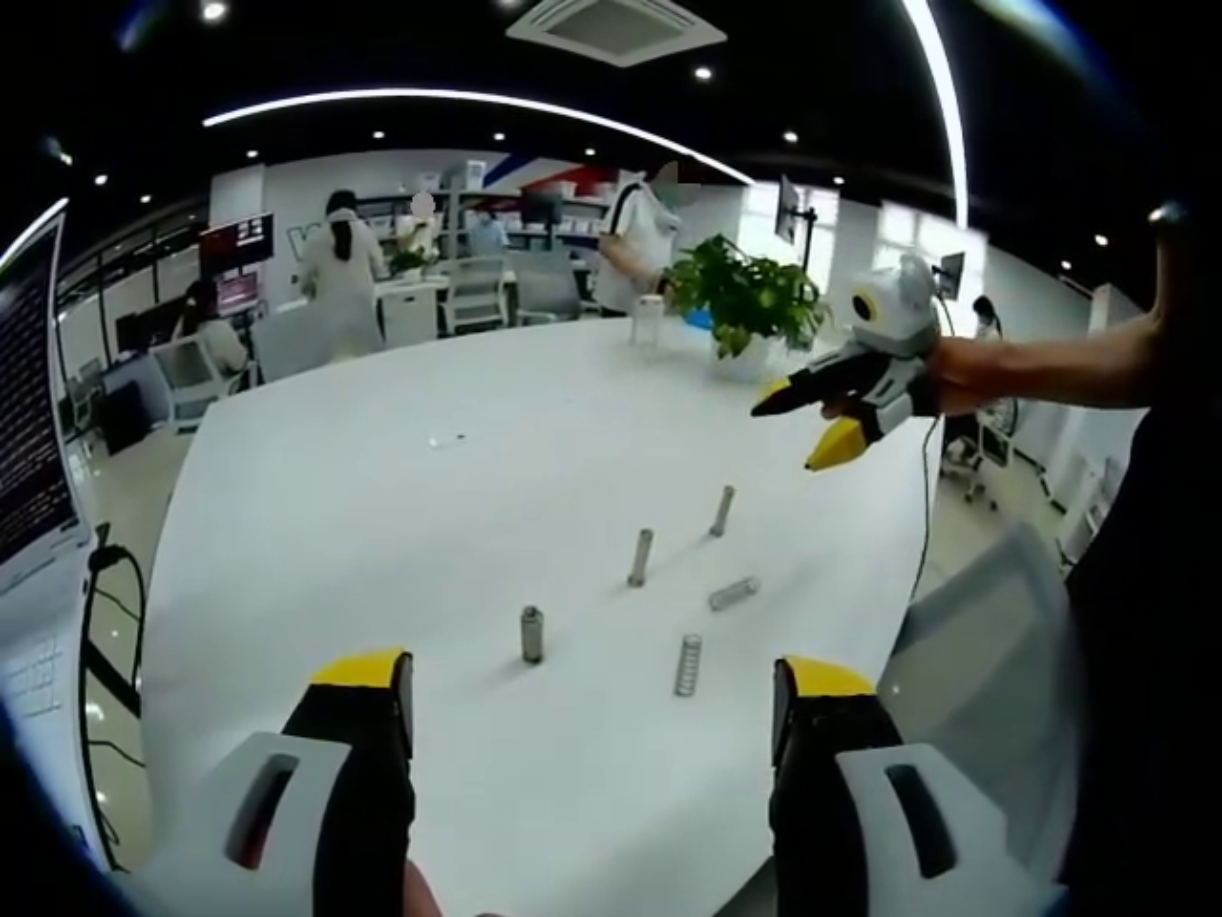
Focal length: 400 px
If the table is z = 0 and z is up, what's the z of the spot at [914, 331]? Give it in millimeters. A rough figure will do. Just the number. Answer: 259
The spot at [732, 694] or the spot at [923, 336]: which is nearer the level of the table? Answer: spot at [732, 694]
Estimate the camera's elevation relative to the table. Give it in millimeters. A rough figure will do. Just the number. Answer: 268
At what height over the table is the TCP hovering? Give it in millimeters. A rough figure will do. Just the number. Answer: 157
